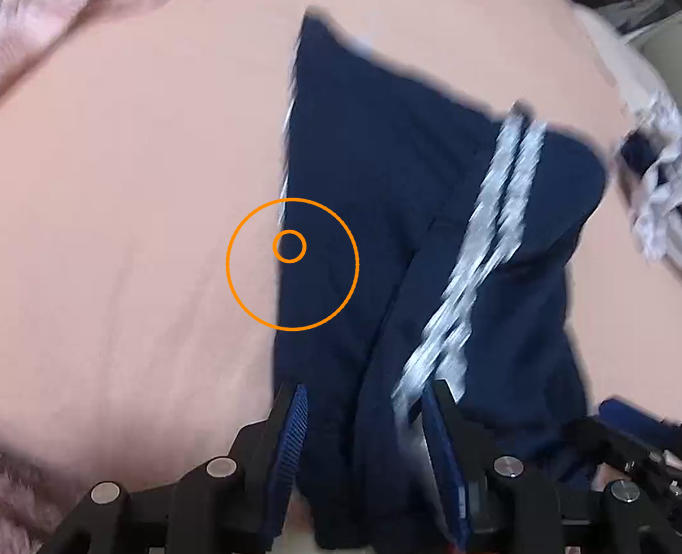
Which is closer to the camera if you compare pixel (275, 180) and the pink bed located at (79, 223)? the pink bed located at (79, 223)
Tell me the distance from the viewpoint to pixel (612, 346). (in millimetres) 251 mm
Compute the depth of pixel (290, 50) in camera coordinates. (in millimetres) 206 mm
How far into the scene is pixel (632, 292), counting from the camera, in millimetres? 301 mm
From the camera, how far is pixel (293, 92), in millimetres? 192 mm
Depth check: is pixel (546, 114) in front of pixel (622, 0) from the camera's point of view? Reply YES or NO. YES
